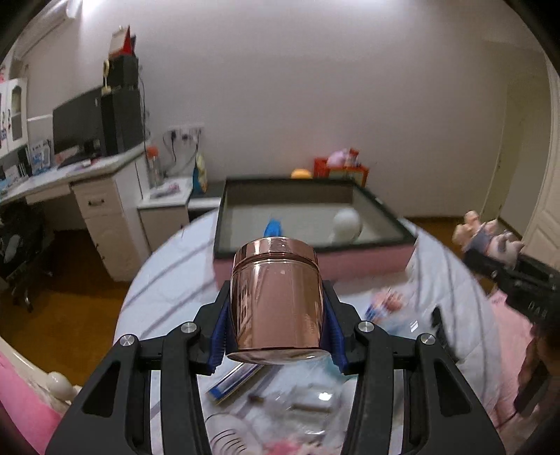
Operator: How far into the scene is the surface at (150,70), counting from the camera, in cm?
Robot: About 90 cm
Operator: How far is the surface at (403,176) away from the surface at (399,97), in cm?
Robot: About 69 cm
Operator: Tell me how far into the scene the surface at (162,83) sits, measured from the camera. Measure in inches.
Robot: About 38 in
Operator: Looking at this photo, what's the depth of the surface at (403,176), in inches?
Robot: About 63 in
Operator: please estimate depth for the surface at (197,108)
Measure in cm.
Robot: About 112 cm
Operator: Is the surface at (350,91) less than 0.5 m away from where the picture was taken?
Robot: Nope
